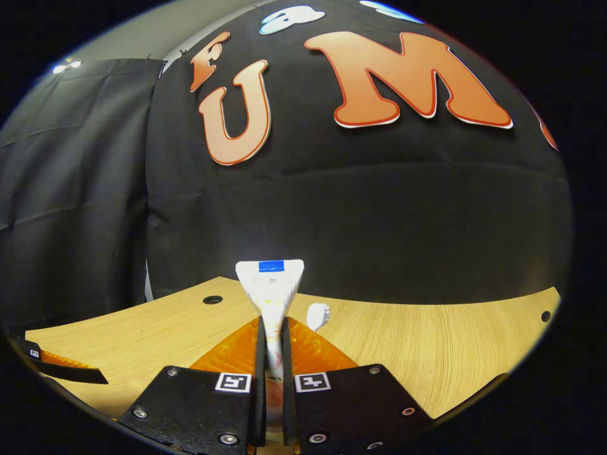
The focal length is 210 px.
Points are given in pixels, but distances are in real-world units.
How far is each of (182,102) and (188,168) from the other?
1.044 feet

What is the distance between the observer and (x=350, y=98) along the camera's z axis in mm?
286

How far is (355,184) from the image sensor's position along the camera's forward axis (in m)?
0.343

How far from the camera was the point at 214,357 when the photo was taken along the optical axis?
0.076 metres

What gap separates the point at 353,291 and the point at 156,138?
2.839ft

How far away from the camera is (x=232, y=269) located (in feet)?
1.830

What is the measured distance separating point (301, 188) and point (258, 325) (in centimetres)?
32.3

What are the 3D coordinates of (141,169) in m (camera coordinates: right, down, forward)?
(-0.590, -0.260, 0.541)

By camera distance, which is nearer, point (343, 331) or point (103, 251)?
point (343, 331)

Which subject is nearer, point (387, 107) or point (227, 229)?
point (387, 107)

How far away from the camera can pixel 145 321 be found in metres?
0.289

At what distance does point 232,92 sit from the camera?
409 mm

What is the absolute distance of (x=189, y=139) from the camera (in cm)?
53.1

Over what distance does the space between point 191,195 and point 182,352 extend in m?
0.516

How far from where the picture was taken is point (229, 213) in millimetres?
512

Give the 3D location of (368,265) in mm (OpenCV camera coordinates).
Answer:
(128, 81, 373)

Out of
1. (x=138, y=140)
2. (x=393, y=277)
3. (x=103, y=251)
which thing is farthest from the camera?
(x=138, y=140)

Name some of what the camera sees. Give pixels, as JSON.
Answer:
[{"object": "toothbrush", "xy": [318, 315]}]
